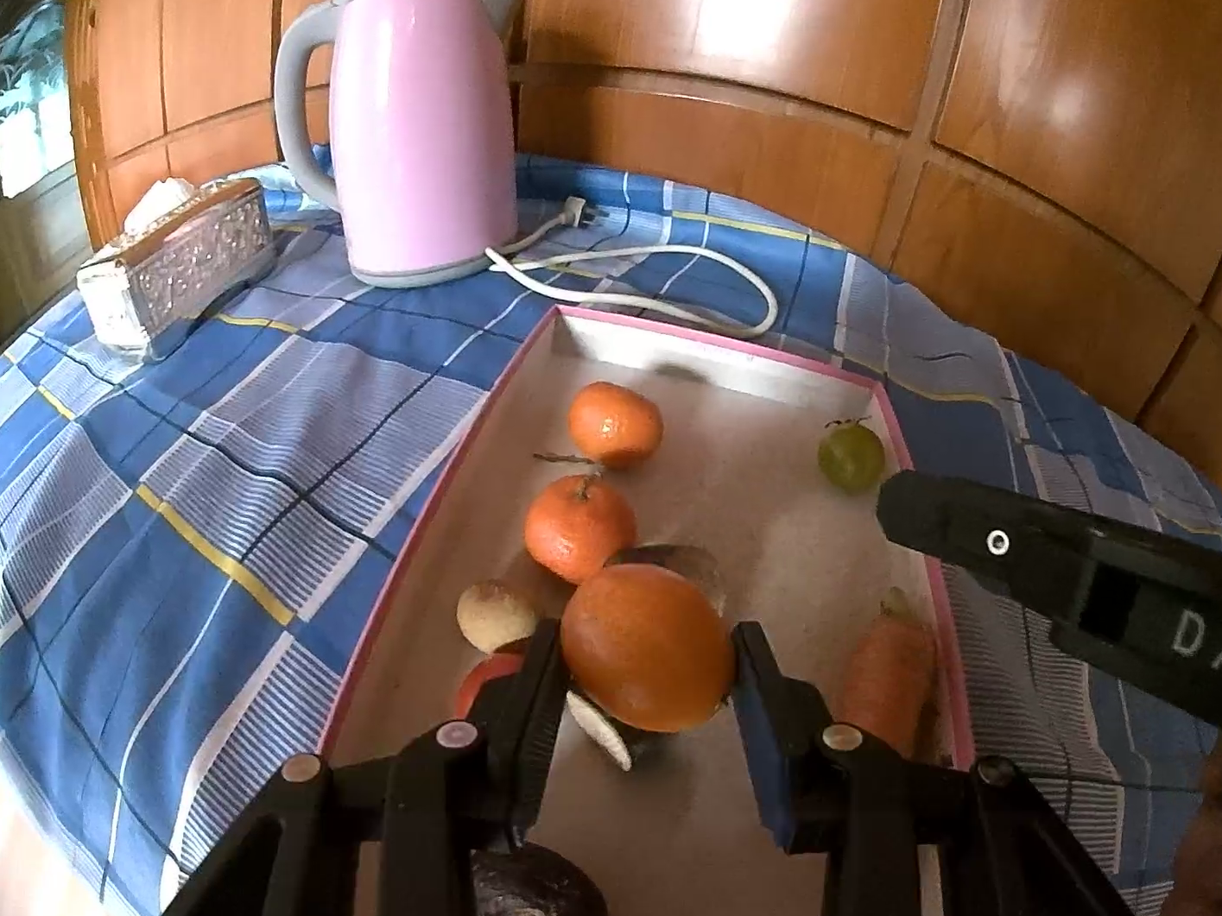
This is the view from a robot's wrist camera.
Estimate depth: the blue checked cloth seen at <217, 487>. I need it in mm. around 199 mm
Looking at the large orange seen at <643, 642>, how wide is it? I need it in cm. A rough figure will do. around 4 cm
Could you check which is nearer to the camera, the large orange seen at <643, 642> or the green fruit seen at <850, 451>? the large orange
